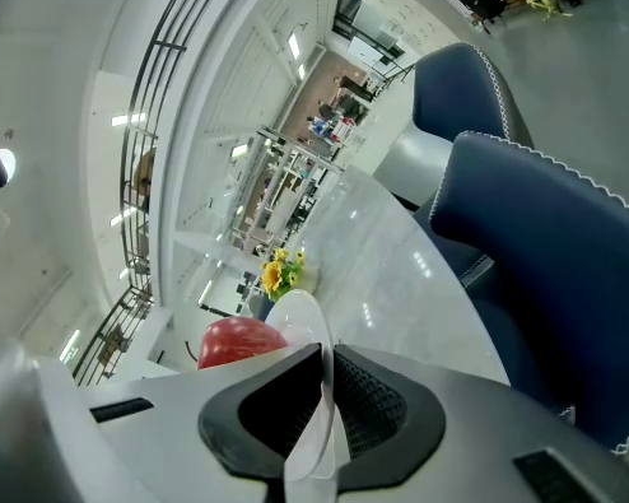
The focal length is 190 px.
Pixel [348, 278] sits 447 millimeters from the camera.
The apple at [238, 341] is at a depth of 118 millimeters.
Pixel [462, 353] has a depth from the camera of 154 millimeters.
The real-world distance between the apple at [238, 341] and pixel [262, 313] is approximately 884 millimeters.
